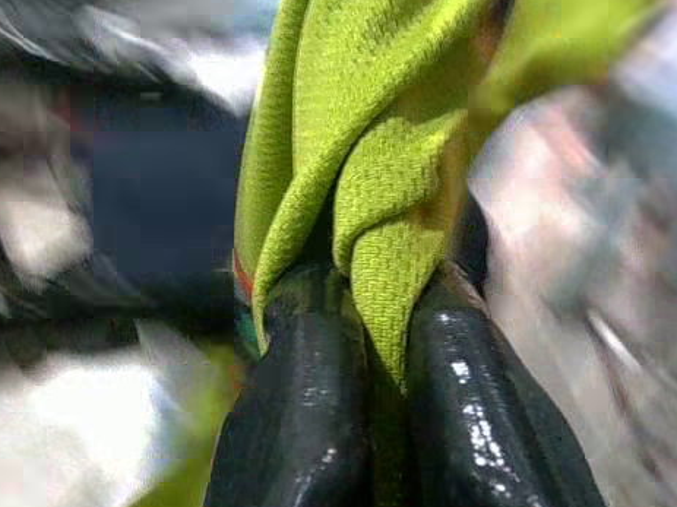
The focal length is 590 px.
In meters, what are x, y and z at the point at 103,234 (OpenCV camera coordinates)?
(-0.159, -0.013, 0.394)

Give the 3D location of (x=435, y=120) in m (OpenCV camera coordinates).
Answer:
(0.013, -0.018, 0.079)

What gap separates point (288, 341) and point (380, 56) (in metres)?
0.039

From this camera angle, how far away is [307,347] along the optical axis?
0.214 ft

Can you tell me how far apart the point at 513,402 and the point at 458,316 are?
0.012 metres

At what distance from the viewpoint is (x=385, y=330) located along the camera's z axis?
0.242 ft

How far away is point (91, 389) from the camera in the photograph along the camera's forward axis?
0.950 meters

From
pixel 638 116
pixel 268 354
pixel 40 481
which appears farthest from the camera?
pixel 40 481

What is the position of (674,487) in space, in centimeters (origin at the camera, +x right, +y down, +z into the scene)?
(53.4, 37.2, 95.4)

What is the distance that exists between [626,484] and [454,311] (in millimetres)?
1045

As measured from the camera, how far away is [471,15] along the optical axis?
7.7cm

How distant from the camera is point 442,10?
0.077 meters

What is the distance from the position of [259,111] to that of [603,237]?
1.087 m

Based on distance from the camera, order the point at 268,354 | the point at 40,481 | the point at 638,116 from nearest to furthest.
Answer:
the point at 268,354 → the point at 638,116 → the point at 40,481

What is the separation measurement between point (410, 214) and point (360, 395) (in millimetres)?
25

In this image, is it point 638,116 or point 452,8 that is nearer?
point 452,8

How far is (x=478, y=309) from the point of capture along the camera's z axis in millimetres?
73

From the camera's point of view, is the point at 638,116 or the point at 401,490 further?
the point at 638,116

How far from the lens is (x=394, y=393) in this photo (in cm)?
7.3

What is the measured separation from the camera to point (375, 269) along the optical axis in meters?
0.075

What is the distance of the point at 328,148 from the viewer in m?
0.079

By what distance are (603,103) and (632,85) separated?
18 mm
